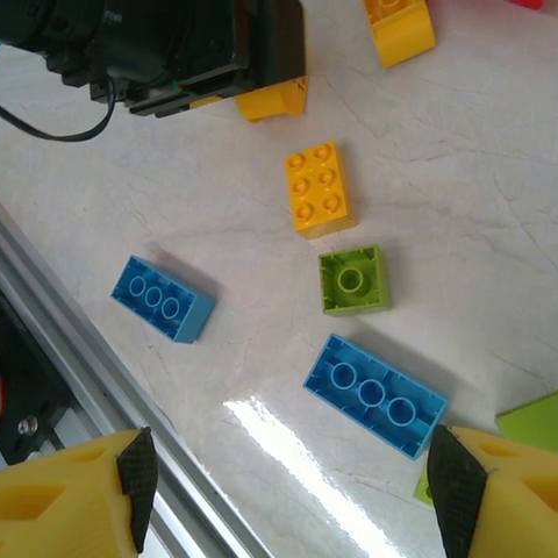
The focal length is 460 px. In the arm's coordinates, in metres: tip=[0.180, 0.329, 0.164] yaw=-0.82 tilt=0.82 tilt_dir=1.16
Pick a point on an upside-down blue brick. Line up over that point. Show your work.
Upside-down blue brick: at (373, 395)
Where the gripper would land: (403, 427)
Error right in the image ≈ -0.014 m
Error up in the image ≈ 0.014 m
Image right, in the arm's axes = (cos(yaw), sin(yaw)) = (cos(-0.82), sin(-0.82)) = (0.682, -0.731)
Image up, in the arm's axes = (-sin(yaw), cos(yaw)) = (0.731, 0.682)
Move = error right × image right + error up × image up = -0.014 × (0.682, -0.731) + 0.014 × (0.731, 0.682) = (0.001, 0.020) m
New position = tip + move = (0.180, 0.329) + (0.001, 0.020) = (0.181, 0.349) m
Length of the move = √(0.001² + 0.020²) = 0.02002 m
Lined up already (within 0.02 m)? 0.02002 ≥ 0.02, so no
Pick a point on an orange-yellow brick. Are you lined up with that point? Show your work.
Orange-yellow brick: at (321, 188)
Where the gripper would land: (403, 427)
Error right in the image ≈ -0.036 m
Error up in the image ≈ 0.128 m
Image right, in the arm's axes = (cos(yaw), sin(yaw)) = (cos(-0.82), sin(-0.82)) = (0.682, -0.731)
Image up, in the arm's axes = (-sin(yaw), cos(yaw)) = (0.731, 0.682)
Move = error right × image right + error up × image up = -0.036 × (0.682, -0.731) + 0.128 × (0.731, 0.682) = (0.069, 0.114) m
New position = tip + move = (0.180, 0.329) + (0.069, 0.114) = (0.249, 0.443) m
Length of the move = √(0.069² + 0.114²) = 0.133 m
Lined up (within 0.02 m)? 0.133 ≥ 0.02, so no
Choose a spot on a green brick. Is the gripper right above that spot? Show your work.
Green brick: at (353, 280)
Where the gripper would land: (403, 427)
Error right in the image ≈ -0.022 m
Error up in the image ≈ 0.074 m
Image right, in the arm's axes = (cos(yaw), sin(yaw)) = (cos(-0.82), sin(-0.82)) = (0.682, -0.731)
Image up, in the arm's axes = (-sin(yaw), cos(yaw)) = (0.731, 0.682)
Move = error right × image right + error up × image up = -0.022 × (0.682, -0.731) + 0.074 × (0.731, 0.682) = (0.039, 0.067) m
New position = tip + move = (0.180, 0.329) + (0.039, 0.067) = (0.219, 0.396) m
Length of the move = √(0.039² + 0.067²) = 0.078 m
Lined up (within 0.02 m)? 0.078 ≥ 0.02, so no
